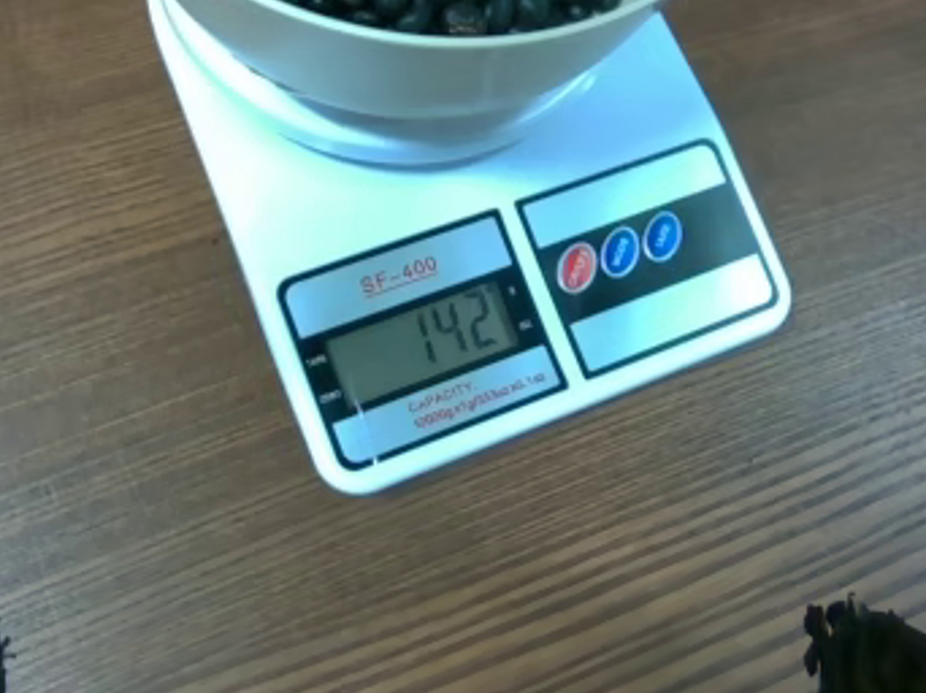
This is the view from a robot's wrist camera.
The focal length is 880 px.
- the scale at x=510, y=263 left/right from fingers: 2.3 centimeters right
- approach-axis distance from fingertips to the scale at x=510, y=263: 16.6 centimeters
